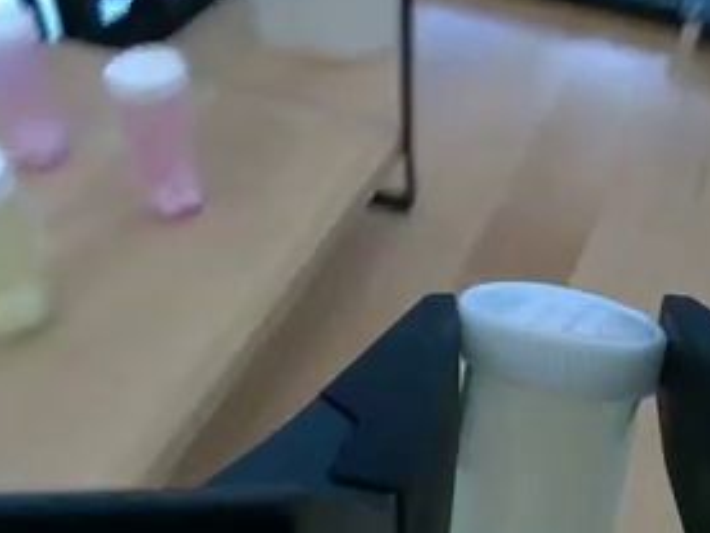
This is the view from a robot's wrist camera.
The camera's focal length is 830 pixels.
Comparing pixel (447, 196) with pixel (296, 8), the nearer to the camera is pixel (447, 196).
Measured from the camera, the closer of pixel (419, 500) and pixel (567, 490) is pixel (419, 500).
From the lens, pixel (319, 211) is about 334 millimeters away.
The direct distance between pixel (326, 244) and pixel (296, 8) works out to 222 millimeters.
